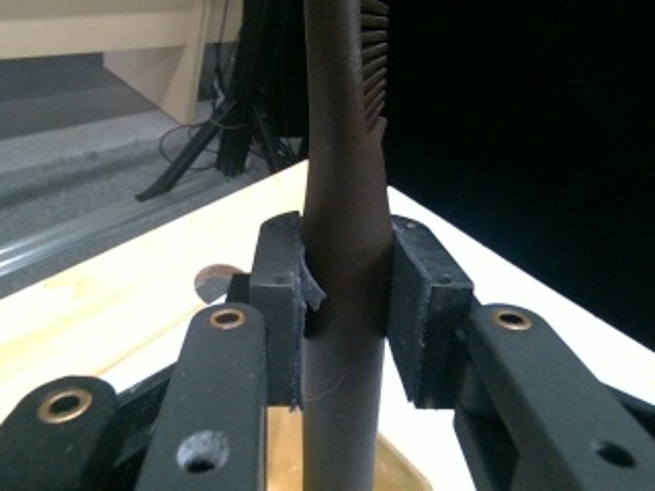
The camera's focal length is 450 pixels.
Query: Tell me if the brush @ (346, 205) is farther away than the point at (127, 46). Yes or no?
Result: no
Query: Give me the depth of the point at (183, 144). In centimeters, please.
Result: 177.9 cm
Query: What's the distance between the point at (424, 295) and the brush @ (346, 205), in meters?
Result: 0.023 m
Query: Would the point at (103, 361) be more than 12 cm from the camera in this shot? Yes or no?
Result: yes
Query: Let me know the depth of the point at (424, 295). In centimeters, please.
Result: 7.9 cm
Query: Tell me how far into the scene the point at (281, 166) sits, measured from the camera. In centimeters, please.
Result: 155.6 cm
